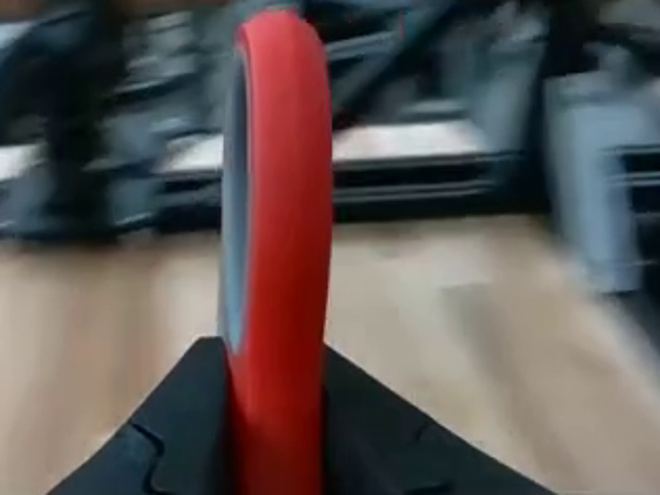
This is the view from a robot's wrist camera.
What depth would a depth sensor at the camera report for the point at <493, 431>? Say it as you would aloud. thirty-eight centimetres
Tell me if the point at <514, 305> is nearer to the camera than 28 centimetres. no
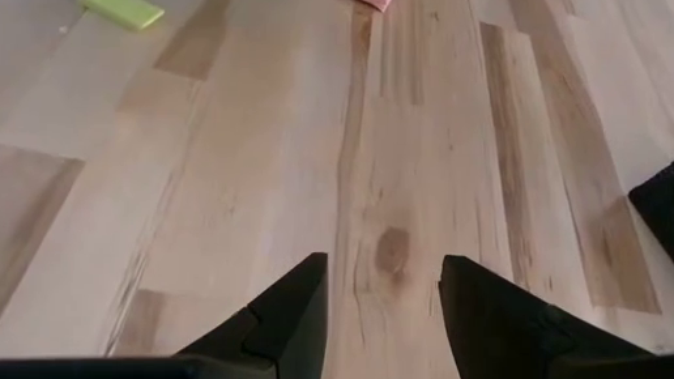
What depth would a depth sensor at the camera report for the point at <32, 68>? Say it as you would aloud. twenty-three centimetres
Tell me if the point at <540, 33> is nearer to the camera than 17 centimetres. no
